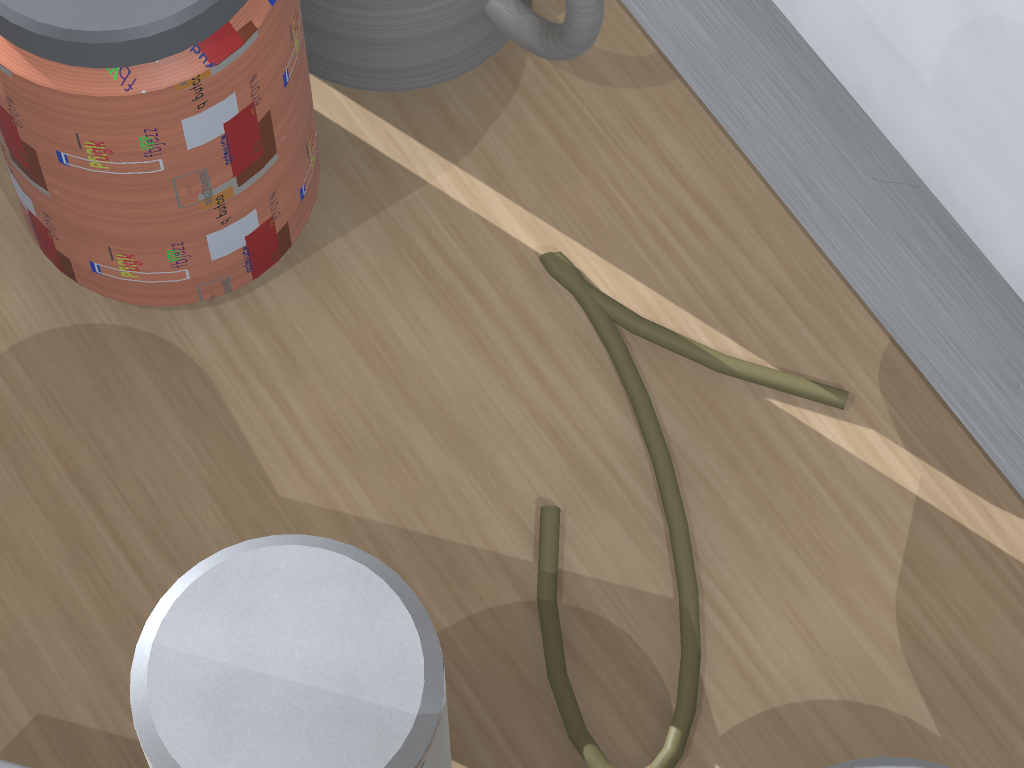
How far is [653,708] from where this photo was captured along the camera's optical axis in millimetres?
719

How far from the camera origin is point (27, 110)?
0.677m

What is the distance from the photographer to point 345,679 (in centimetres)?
59.4

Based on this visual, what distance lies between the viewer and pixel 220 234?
731 millimetres

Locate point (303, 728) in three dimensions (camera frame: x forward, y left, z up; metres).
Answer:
(0.590, 0.043, -0.071)

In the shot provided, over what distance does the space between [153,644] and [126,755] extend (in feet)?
0.409

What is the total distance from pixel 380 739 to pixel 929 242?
90.7 cm

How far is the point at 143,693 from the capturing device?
1.948 feet

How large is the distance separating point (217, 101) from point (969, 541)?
225mm

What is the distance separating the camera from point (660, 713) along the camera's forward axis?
0.718 m

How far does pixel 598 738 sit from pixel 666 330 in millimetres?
113

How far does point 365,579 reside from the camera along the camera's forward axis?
23.75 inches

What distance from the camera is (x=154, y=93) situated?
661mm

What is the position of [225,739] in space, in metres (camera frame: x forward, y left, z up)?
(0.589, 0.059, -0.073)

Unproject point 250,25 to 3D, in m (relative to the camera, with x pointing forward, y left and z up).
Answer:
(0.665, 0.061, 0.084)

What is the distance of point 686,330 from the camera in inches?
30.02

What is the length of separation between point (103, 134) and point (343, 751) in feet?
0.566

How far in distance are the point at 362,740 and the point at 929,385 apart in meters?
0.232

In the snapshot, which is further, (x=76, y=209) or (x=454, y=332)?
(x=454, y=332)
